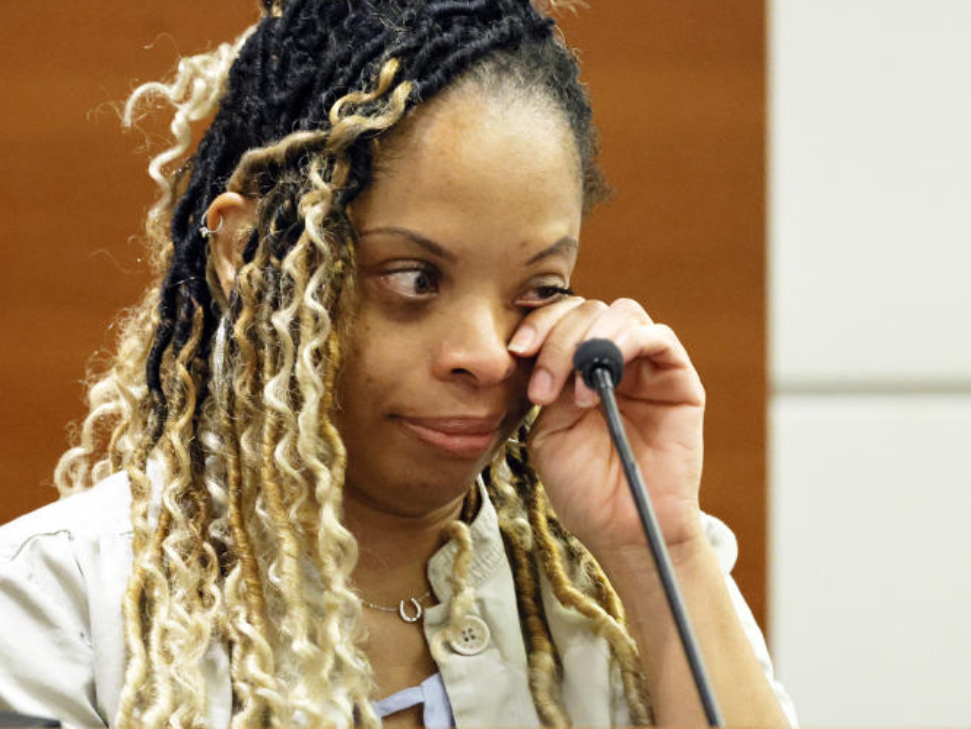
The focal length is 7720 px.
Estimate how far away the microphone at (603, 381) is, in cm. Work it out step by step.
Opposite edges: (581, 341), (723, 723)
Physical span across the view ~ 16.7 cm
Apparent span = sqrt((723 - 581)**2 + (723 - 341)**2) = 408 px
Depth = focal length * physical span / apparent span = 7720 * 16.7 / 408 = 316.0 cm
